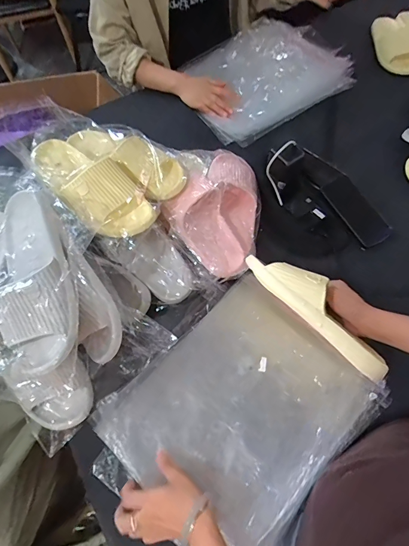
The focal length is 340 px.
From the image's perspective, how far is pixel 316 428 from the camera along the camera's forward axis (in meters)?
0.541

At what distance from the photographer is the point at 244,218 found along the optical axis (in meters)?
0.703

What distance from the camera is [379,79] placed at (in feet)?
3.261

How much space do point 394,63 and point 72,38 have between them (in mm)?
1982

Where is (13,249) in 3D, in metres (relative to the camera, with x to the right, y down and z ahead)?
(-0.276, -0.033, 0.494)

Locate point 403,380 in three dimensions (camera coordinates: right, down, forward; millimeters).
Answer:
(324, 175, 558)

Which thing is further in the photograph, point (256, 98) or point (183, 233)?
point (256, 98)

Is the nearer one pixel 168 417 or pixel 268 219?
pixel 168 417

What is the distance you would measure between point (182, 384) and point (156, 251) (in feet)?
0.812

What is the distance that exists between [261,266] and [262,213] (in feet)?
0.879

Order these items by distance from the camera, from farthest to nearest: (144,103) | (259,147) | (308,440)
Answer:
(144,103)
(259,147)
(308,440)

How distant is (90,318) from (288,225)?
1.418ft

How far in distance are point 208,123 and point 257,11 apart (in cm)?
52.7

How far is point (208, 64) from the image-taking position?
92.6cm

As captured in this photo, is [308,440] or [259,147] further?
[259,147]

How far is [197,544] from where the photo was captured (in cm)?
40.2

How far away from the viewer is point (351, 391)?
0.564 m

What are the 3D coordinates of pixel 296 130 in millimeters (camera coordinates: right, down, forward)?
(238, -369, 886)

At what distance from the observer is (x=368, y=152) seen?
842 mm

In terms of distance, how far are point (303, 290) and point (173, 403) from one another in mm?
290

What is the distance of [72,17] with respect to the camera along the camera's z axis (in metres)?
2.096

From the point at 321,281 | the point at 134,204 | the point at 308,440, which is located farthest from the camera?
the point at 134,204

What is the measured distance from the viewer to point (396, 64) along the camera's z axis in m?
1.035
